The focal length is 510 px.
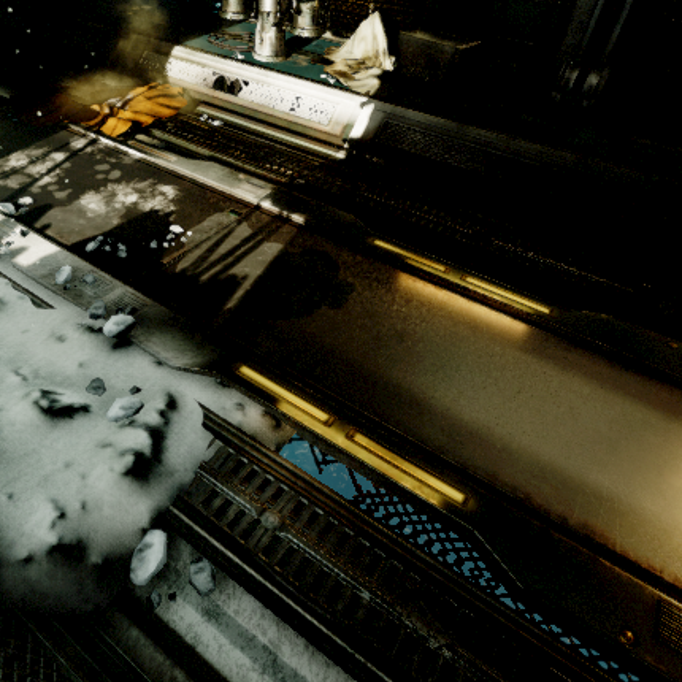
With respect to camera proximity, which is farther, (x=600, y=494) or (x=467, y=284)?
(x=467, y=284)

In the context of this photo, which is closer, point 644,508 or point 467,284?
point 644,508

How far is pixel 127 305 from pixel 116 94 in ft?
13.0

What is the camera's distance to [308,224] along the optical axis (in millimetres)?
4199

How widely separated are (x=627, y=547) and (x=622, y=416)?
83 cm

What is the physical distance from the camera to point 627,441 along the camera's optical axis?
306 cm

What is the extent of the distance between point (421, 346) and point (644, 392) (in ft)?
4.40

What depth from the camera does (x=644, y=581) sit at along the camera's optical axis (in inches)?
99.0

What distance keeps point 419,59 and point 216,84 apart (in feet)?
14.2

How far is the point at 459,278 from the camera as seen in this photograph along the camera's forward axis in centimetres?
388

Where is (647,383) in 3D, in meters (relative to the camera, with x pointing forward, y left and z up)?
(3.42, -1.86, -0.24)

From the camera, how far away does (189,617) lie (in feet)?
6.84

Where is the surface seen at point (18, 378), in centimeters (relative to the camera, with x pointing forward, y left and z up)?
(251, 170, -19)

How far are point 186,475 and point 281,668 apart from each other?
35.2 inches

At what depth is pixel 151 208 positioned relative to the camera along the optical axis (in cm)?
413

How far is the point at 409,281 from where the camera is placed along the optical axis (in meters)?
3.85

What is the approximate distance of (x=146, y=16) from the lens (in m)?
7.03

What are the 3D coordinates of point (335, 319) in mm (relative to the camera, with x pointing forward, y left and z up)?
(3444, 56, 157)

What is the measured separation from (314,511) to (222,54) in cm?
581

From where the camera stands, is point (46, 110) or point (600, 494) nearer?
point (600, 494)

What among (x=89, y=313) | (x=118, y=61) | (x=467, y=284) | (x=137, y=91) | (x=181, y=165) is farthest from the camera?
(x=118, y=61)

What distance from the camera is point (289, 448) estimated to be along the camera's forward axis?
5441 mm

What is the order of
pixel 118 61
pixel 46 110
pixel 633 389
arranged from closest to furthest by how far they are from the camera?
pixel 633 389 < pixel 46 110 < pixel 118 61
